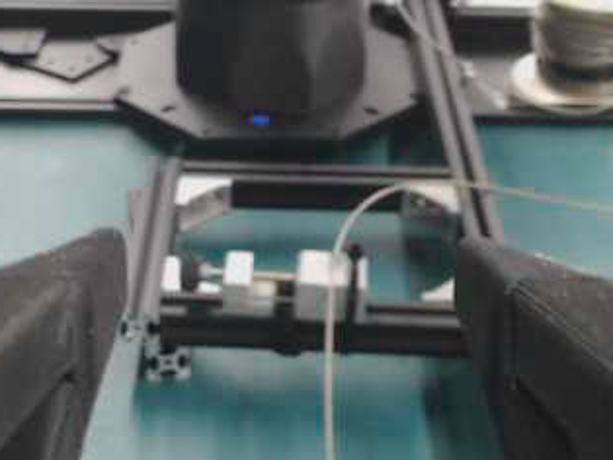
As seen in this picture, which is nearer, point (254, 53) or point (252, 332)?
point (252, 332)

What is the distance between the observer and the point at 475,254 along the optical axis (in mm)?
156

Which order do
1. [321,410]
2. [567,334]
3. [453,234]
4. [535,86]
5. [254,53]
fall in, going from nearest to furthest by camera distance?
[567,334]
[321,410]
[453,234]
[254,53]
[535,86]

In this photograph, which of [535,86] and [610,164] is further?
[535,86]

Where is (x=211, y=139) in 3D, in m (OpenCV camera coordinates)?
(-0.058, -0.056, 0.758)

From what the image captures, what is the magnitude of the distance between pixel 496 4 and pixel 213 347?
1.645 ft

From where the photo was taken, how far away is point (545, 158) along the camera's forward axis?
78.8cm

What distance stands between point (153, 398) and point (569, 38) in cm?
41.2

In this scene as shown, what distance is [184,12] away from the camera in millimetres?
776

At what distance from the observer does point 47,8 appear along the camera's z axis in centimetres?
92.3

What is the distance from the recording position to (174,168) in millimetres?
688

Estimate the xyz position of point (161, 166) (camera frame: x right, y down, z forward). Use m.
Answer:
(-0.081, -0.035, 0.688)

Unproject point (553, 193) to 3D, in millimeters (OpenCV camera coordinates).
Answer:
(148, -22, 750)

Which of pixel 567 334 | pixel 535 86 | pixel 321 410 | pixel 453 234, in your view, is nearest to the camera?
pixel 567 334

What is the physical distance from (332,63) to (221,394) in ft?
0.894

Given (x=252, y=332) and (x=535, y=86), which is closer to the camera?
(x=252, y=332)

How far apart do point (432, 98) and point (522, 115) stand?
71mm

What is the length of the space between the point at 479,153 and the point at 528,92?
137 mm

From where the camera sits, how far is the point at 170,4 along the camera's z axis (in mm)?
933

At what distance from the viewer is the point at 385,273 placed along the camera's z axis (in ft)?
2.197

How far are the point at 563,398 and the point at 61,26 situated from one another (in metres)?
0.849

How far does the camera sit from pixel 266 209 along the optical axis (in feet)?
2.314

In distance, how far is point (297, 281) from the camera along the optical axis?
1.879ft
